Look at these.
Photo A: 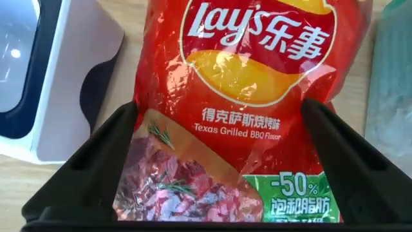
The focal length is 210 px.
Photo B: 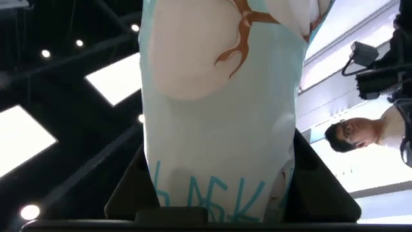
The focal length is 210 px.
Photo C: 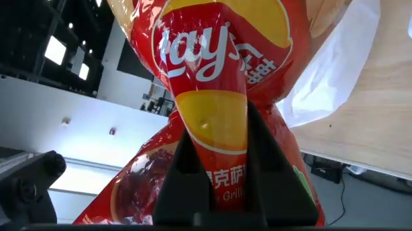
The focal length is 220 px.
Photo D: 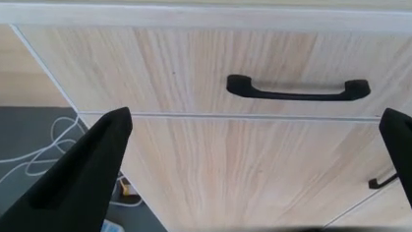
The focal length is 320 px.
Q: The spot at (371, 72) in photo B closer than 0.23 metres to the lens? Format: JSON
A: {"estimate": false}
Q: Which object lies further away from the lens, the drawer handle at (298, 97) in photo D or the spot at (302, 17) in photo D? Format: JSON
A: {"estimate": "drawer handle at (298, 97) in photo D"}
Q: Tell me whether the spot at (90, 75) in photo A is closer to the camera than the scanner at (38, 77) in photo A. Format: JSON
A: {"estimate": false}
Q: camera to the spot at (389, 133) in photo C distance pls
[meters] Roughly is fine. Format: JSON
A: {"estimate_m": 0.27}
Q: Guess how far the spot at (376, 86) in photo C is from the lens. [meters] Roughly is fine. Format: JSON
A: {"estimate_m": 0.29}
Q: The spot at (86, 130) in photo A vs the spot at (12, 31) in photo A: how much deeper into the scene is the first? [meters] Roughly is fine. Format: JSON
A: {"estimate_m": 0.04}
